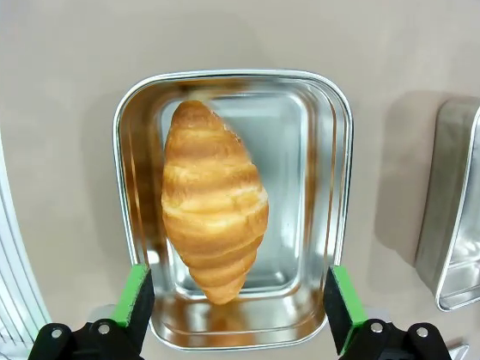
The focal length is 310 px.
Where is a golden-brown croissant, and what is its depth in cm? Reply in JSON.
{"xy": [214, 200], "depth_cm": 17.7}
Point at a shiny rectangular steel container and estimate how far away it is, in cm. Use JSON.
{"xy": [294, 144], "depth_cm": 21.3}
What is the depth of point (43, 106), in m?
0.20
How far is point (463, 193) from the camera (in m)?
0.18
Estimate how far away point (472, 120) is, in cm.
16.3
